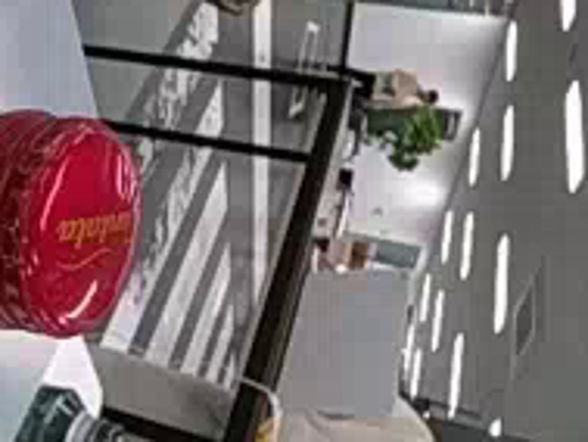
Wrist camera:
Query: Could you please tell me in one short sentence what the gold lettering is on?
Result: The gold lettering is on a shiny red round object.
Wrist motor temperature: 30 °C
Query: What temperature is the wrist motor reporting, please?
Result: 30 °C
Query: Range to the red cap near [38, 225] in meters?
Result: Around 0.10 m.
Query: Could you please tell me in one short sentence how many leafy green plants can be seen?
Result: There is one leafy green plant.
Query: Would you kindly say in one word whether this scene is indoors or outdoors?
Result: Indoors
Query: Work out how far the spot at pixel [440, 250] is from the red cap near [38, 225]. Give it in meters.
Result: The distance is about 9.66 m.
